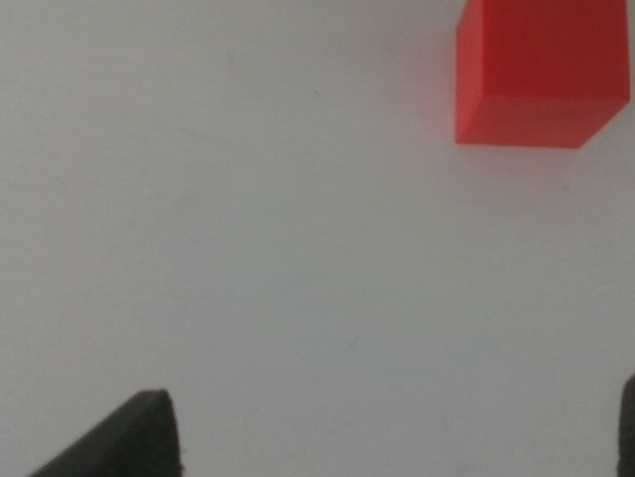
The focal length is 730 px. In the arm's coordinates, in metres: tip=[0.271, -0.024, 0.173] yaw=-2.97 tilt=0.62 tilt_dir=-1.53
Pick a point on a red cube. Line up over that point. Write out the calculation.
Red cube: at (540, 52)
Spot straight below the gripper: (368, 425)
Error right in the image ≈ 0.056 m
Error up in the image ≈ 0.115 m
Image right, in the arm's axes = (cos(yaw), sin(yaw)) = (cos(-2.97), sin(-2.97)) = (-0.985, -0.171)
Image up, in the arm's axes = (-sin(yaw), cos(yaw)) = (0.171, -0.985)
Move = error right * image right + error up * image up = 0.056 * (-0.985, -0.171) + 0.115 * (0.171, -0.985) = (-0.035, -0.123) m
Goal = tip + move = (0.271, -0.024) + (-0.035, -0.123) = (0.236, -0.147) m
Distance to move = sqrt((-0.035)^2 + (-0.123)^2) = 0.128 m
Lined up before moving (within 0.02 m)? 0.128 >= 0.02, so no
